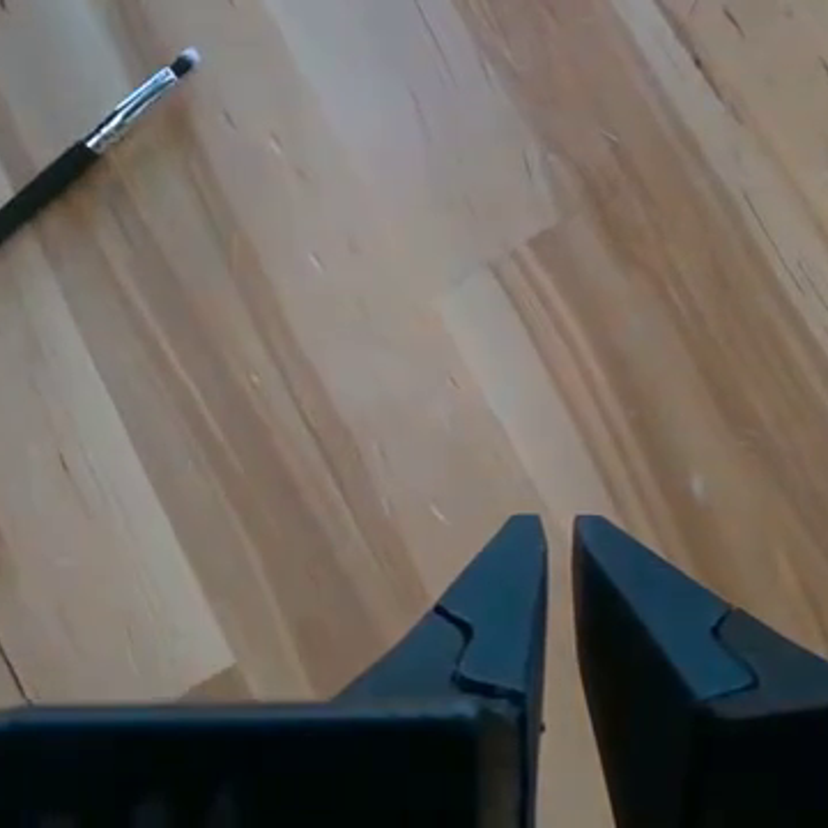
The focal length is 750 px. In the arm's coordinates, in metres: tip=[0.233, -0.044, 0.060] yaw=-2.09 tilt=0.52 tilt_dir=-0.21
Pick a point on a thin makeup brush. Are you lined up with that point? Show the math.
Thin makeup brush: at (60, 173)
Where the gripper would land: (591, 533)
Offset right in the image ~ -0.141 m
Offset up in the image ~ 0.096 m
Image right, in the arm's axes = (cos(yaw), sin(yaw)) = (cos(-2.09), sin(-2.09)) = (-0.496, -0.868)
Image up, in the arm's axes = (-sin(yaw), cos(yaw)) = (0.868, -0.496)
Move = offset right * image right + offset up * image up = -0.141 * (-0.496, -0.868) + 0.096 * (0.868, -0.496) = (0.153, 0.075) m
Target = tip + move = (0.233, -0.044) + (0.153, 0.075) = (0.386, 0.031) m
Distance to move = sqrt(0.153**2 + 0.075**2) = 0.170 m
Lined up (within 0.02 m)? 0.170 >= 0.02, so no
